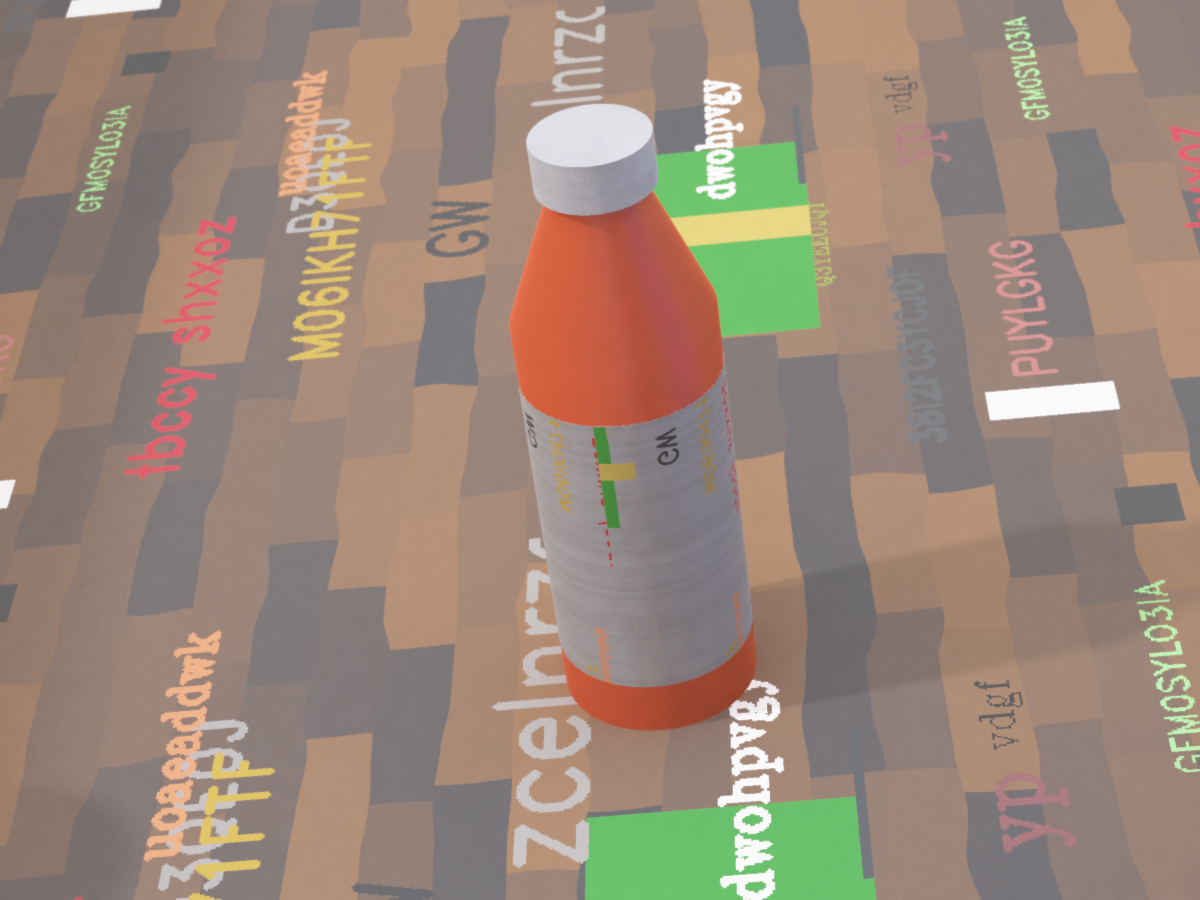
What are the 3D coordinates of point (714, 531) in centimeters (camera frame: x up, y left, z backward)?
(-2.1, -2.9, -71.2)

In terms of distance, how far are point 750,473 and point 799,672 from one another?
9.2cm

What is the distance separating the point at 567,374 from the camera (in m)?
0.68

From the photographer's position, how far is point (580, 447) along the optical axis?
690 mm

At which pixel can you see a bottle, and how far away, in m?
[629, 433], 0.684 m

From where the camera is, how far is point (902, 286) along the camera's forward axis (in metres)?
0.90

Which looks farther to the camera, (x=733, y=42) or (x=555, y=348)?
(x=733, y=42)

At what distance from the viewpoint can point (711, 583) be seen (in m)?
0.72

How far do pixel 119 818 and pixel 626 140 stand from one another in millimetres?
226

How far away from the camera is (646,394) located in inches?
26.74

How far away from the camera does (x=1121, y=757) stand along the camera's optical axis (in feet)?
2.33

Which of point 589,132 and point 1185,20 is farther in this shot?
point 1185,20

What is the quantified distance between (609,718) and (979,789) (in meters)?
0.10

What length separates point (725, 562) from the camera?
0.72 metres

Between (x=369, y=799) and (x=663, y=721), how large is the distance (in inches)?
3.11

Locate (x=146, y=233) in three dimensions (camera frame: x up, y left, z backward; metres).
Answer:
(0.075, 0.158, -0.984)

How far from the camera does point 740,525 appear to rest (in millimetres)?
727
